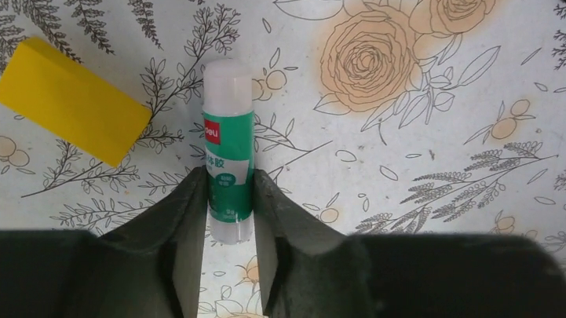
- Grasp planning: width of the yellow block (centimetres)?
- 2.7cm
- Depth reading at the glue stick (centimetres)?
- 11.6cm
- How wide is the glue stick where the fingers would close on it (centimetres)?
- 1.8cm
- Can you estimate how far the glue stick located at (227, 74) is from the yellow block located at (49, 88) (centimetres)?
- 6.3cm
